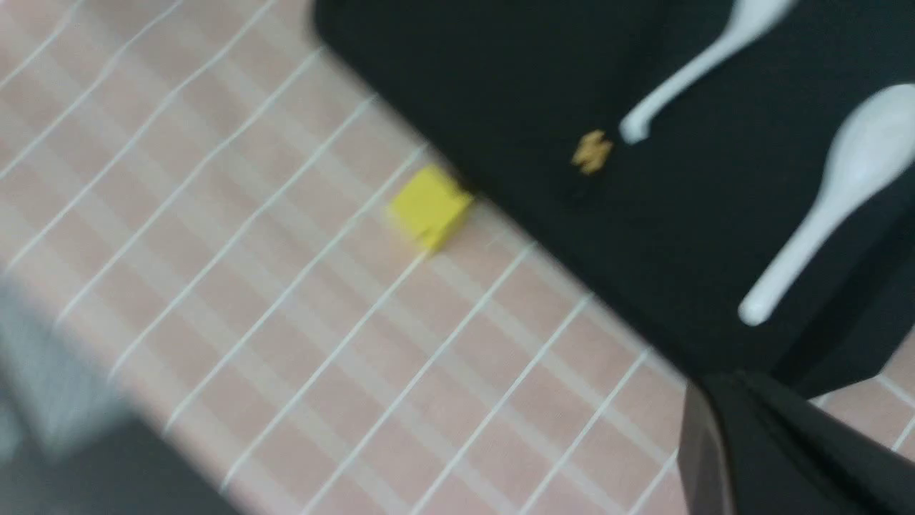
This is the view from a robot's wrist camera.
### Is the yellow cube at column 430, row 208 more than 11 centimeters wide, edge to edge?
no

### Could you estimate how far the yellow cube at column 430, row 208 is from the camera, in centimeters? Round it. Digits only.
39

